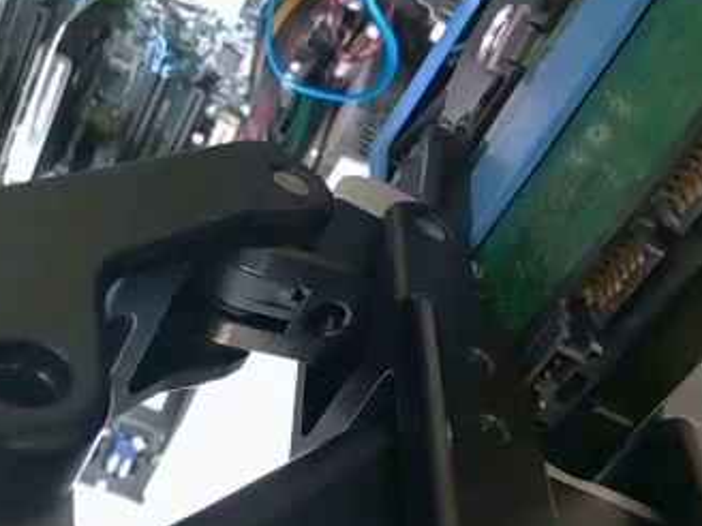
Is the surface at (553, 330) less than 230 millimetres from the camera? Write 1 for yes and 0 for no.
1

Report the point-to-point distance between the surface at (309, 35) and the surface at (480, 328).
318 millimetres

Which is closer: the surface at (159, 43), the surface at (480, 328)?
The surface at (480, 328)

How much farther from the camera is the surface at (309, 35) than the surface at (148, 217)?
300 millimetres

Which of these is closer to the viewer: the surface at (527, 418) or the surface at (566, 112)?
The surface at (527, 418)

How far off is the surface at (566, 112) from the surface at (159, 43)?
357 millimetres

